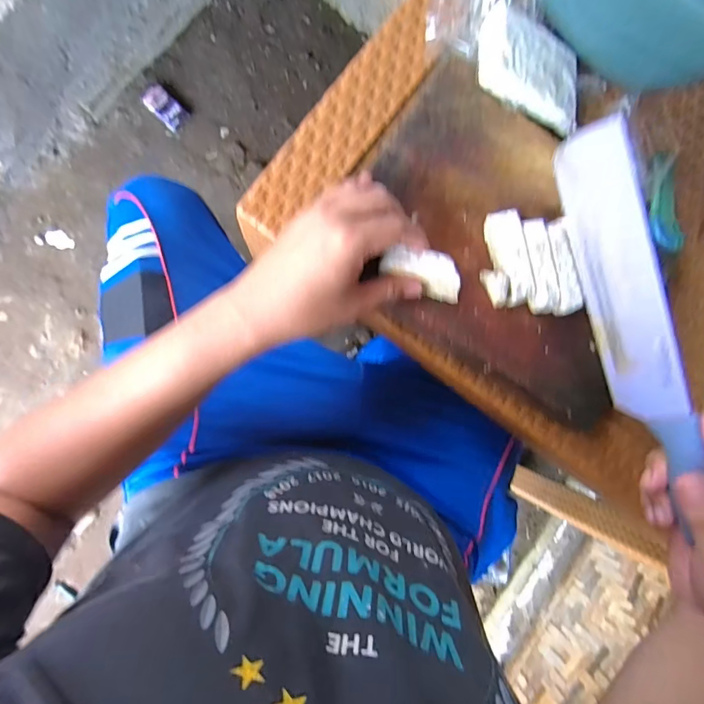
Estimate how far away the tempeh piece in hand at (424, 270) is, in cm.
35.8
